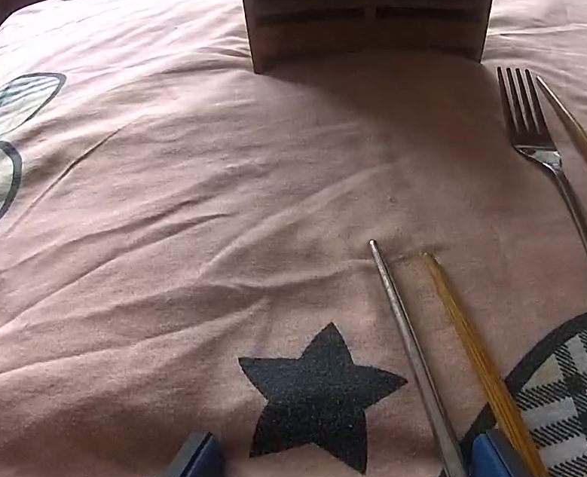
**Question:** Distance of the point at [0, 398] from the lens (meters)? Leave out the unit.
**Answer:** 0.124

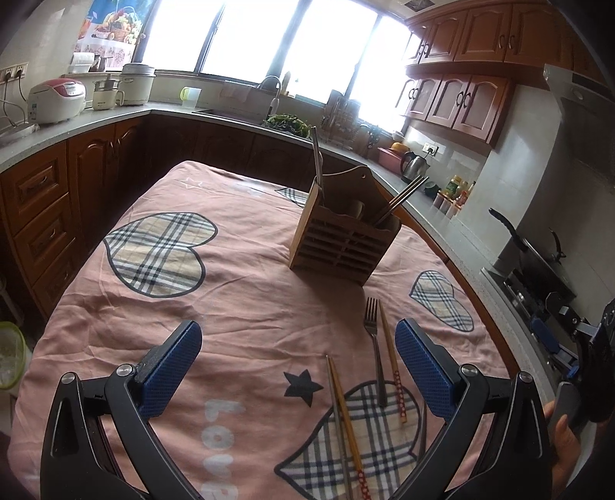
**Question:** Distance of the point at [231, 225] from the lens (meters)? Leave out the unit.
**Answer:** 0.424

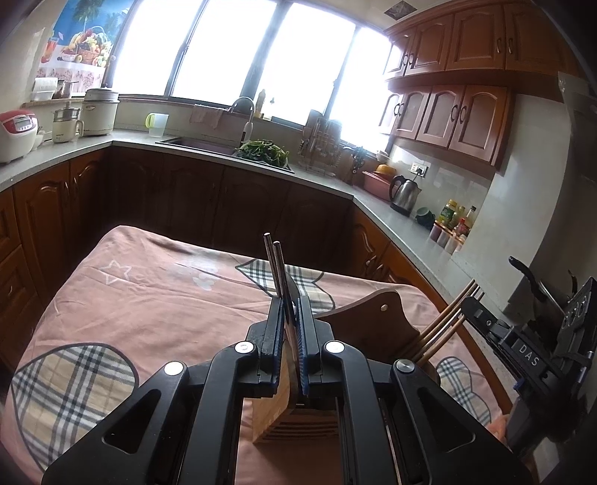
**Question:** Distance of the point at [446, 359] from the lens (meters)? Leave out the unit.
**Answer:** 0.345

